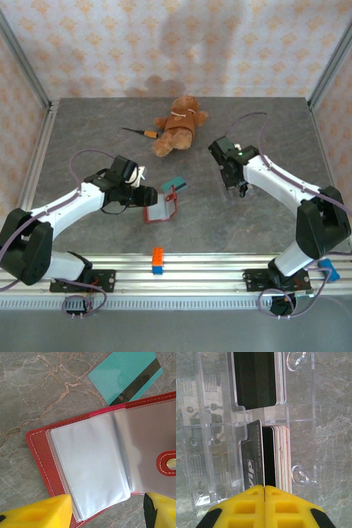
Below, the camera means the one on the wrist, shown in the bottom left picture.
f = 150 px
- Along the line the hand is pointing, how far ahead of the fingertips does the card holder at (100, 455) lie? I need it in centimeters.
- about 5.6 centimeters
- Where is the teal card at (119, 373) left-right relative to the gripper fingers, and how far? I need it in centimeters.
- 1.1 centimeters right
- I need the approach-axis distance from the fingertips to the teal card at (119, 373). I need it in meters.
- about 0.103 meters
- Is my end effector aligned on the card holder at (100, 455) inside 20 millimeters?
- yes
